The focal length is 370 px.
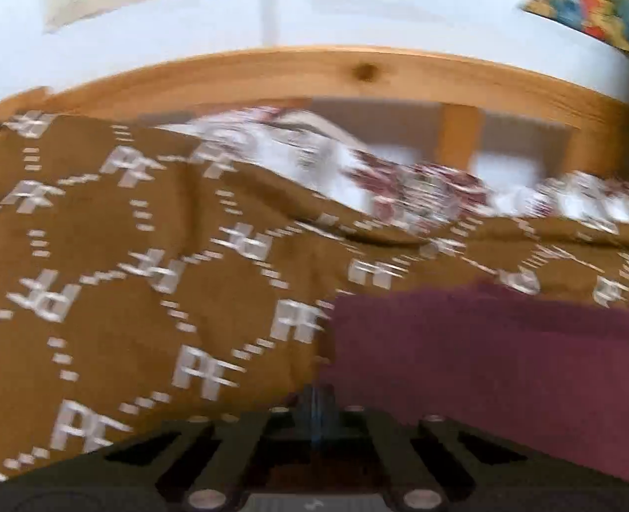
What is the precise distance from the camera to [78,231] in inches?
7.04

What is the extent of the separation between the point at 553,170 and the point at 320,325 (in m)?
0.389

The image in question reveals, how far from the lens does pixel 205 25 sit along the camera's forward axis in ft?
1.125

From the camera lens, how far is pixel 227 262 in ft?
0.760

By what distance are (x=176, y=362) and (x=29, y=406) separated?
0.081m

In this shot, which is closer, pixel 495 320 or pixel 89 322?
pixel 89 322

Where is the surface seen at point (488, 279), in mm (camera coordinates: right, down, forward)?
(117, 13, 230)

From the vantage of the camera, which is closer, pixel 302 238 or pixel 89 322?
pixel 89 322

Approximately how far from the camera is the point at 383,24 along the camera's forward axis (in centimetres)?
35.3

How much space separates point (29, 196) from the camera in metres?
0.171

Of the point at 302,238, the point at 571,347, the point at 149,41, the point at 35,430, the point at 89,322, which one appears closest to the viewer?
the point at 35,430

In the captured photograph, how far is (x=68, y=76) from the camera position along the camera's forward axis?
345mm

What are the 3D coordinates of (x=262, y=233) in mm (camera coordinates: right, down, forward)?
(-36, -16, 258)

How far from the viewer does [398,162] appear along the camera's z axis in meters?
0.392

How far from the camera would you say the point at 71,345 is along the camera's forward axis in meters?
0.146

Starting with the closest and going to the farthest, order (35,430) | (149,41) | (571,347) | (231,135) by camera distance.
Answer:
(35,430), (571,347), (231,135), (149,41)

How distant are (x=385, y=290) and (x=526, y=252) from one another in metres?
0.124

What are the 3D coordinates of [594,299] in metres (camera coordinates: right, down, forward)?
(0.201, 0.024, 0.209)

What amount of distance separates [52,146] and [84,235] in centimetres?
7.9

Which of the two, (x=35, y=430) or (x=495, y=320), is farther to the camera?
(x=495, y=320)

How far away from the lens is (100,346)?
0.507 feet

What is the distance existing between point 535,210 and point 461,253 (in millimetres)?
136

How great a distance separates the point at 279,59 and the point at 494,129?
247mm
